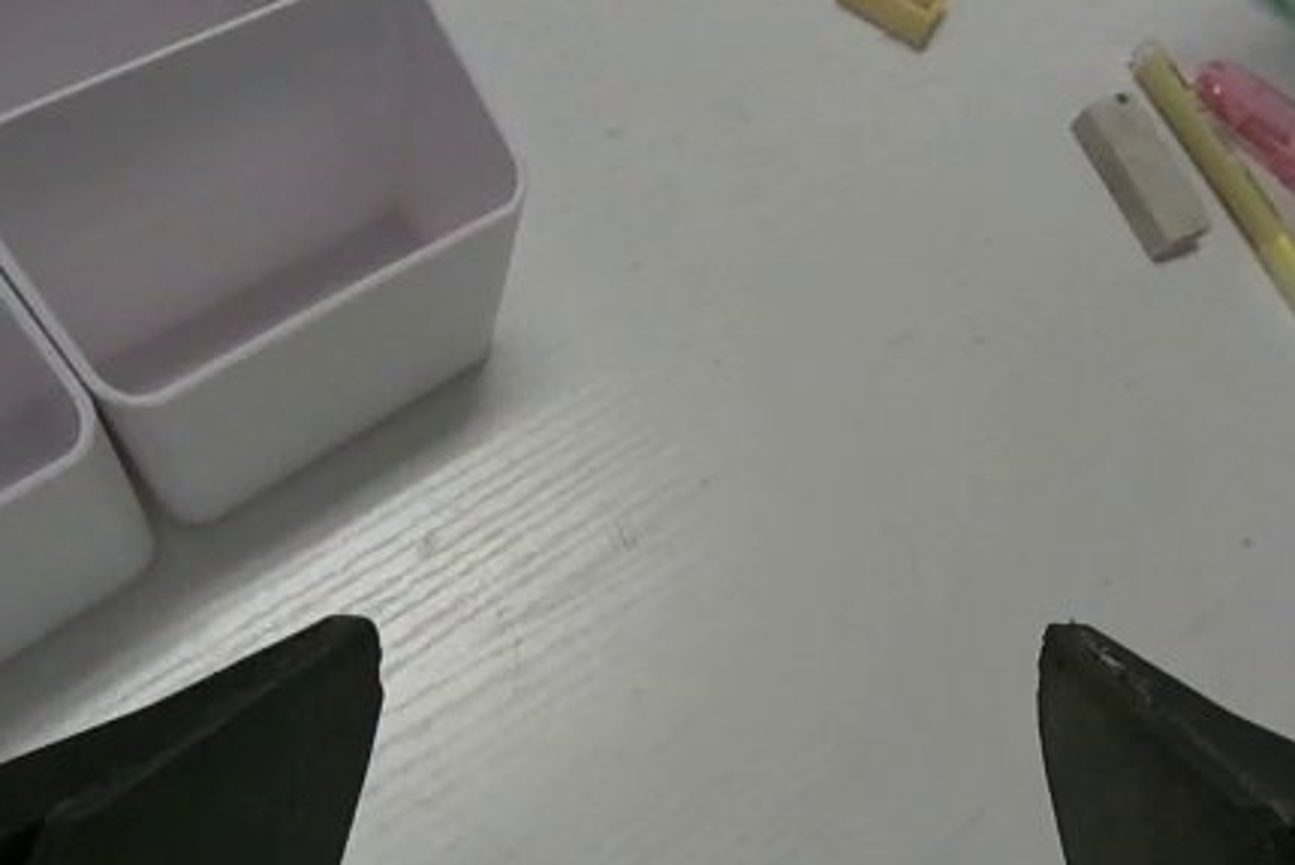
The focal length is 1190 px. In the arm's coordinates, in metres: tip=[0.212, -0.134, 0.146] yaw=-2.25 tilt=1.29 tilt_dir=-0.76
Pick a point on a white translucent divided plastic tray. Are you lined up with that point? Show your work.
White translucent divided plastic tray: pixel (137, 7)
Going straight down, the gripper lands at: (553, 805)
Offset right in the image ~ -0.111 m
Offset up in the image ~ 0.160 m
Image right, in the arm's axes = (cos(yaw), sin(yaw)) = (cos(-2.25), sin(-2.25)) = (-0.628, -0.778)
Image up, in the arm's axes = (-sin(yaw), cos(yaw)) = (0.778, -0.628)
Move = offset right * image right + offset up * image up = -0.111 * (-0.628, -0.778) + 0.160 * (0.778, -0.628) = (0.194, -0.014) m
Target = tip + move = (0.212, -0.134) + (0.194, -0.014) = (0.406, -0.148) m
Distance to move = sqrt(0.194**2 + (-0.014)**2) = 0.195 m
Lined up (within 0.02 m)? 0.195 >= 0.02, so no
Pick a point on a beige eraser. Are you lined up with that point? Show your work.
Beige eraser: pixel (1118, 140)
Going straight down, the gripper lands at: (553, 805)
Offset right in the image ~ 0.164 m
Offset up in the image ~ 0.214 m
Image right, in the arm's axes = (cos(yaw), sin(yaw)) = (cos(-2.25), sin(-2.25)) = (-0.628, -0.778)
Image up, in the arm's axes = (-sin(yaw), cos(yaw)) = (0.778, -0.628)
Move = offset right * image right + offset up * image up = 0.164 * (-0.628, -0.778) + 0.214 * (0.778, -0.628) = (0.064, -0.262) m
Target = tip + move = (0.212, -0.134) + (0.064, -0.262) = (0.276, -0.396) m
Distance to move = sqrt(0.064**2 + (-0.262)**2) = 0.270 m
Lined up (within 0.02 m)? 0.270 >= 0.02, so no
